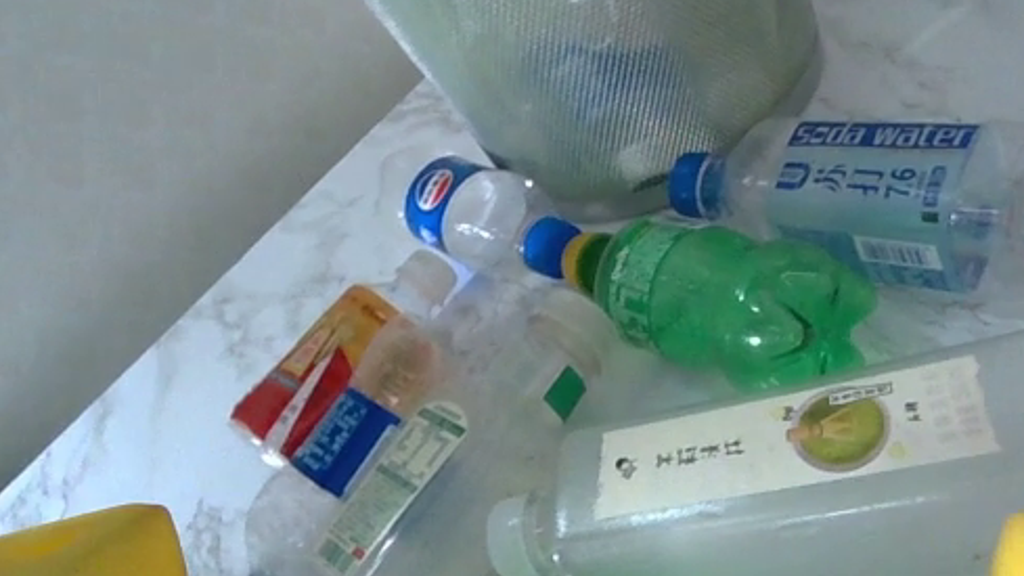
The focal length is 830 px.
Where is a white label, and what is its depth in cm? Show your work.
Pixel: (905, 417)
Edge pixels: (602, 470), (982, 404)
Size in pixels = sqrt((982 - 602)**2 + (470 - 404)**2) = 386 px
Physical size ~ 11.9 cm
Distance from the camera = focal length * physical size / size in pixels = 830 * 11.9 / 386 = 25.6 cm
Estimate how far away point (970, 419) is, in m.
0.23
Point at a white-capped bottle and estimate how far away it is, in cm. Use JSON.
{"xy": [878, 478], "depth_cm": 23.3}
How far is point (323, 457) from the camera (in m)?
0.35
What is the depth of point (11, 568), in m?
0.07
